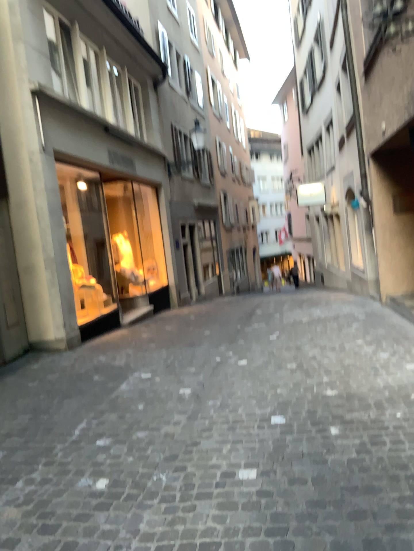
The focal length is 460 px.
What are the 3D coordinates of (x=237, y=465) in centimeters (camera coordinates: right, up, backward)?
(18, -113, -266)

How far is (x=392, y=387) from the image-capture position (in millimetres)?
3551

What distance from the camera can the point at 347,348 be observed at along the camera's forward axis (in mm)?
4793

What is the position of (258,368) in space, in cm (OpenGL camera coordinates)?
(52, -98, -457)

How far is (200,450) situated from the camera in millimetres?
2910

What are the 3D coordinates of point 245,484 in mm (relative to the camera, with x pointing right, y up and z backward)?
(211, -1139, -2445)

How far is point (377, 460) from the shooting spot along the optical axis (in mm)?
2492

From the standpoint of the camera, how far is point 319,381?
12.9 ft

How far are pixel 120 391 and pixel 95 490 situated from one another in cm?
165

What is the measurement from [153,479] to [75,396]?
5.81ft

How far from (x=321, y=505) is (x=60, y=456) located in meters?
1.70

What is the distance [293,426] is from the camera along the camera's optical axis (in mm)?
3066

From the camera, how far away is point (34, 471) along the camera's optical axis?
2826 millimetres

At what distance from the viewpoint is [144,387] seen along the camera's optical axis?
4293mm

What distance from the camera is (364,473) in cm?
238
